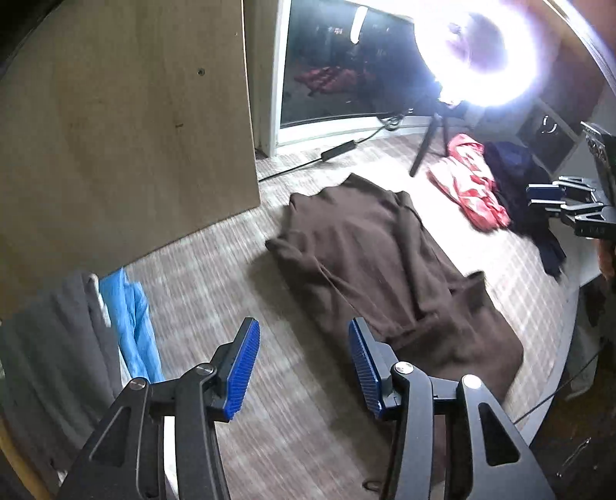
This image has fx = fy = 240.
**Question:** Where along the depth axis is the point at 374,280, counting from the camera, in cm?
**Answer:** Looks like 28.0 centimetres.

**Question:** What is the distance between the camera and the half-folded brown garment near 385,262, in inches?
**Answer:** Depth: 11.6 inches.

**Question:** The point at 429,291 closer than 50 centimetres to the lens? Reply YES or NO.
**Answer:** YES

